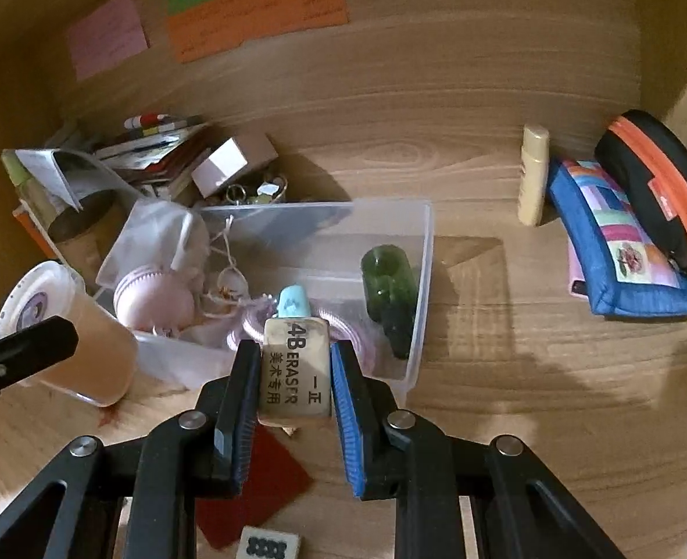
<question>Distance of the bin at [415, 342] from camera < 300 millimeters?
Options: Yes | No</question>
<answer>Yes</answer>
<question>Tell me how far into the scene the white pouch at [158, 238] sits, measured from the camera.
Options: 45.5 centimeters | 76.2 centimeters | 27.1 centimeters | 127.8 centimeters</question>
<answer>27.1 centimeters</answer>
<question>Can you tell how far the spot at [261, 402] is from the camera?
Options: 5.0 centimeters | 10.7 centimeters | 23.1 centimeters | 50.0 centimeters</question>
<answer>10.7 centimeters</answer>
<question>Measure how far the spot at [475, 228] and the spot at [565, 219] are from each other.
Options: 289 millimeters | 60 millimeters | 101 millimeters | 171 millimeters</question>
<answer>101 millimeters</answer>
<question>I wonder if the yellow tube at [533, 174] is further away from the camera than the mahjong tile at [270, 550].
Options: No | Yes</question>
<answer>Yes</answer>
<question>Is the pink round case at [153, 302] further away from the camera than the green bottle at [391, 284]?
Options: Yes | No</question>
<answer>No</answer>
